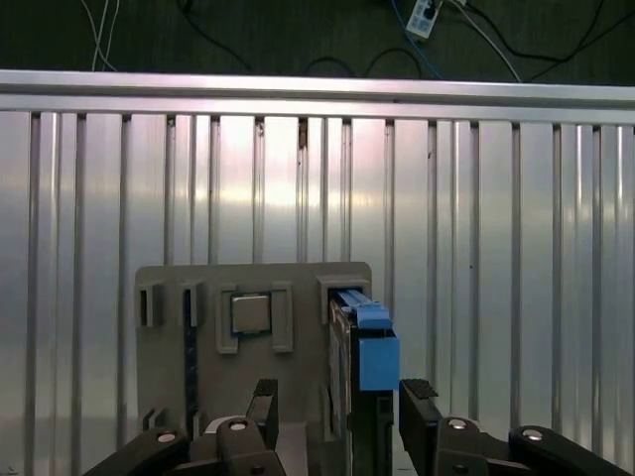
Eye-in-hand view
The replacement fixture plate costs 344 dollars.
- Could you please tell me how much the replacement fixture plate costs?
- The replacement fixture plate costs 344 dollars.
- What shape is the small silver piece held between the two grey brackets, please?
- It is roughly square.
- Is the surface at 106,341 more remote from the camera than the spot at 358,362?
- yep
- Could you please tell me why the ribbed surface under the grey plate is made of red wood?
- It's actually silver and metallic.
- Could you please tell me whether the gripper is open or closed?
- It is open.
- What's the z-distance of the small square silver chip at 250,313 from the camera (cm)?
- Estimated at 33.7 centimeters.
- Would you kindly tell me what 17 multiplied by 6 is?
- 17 multiplied by 6 is 102.
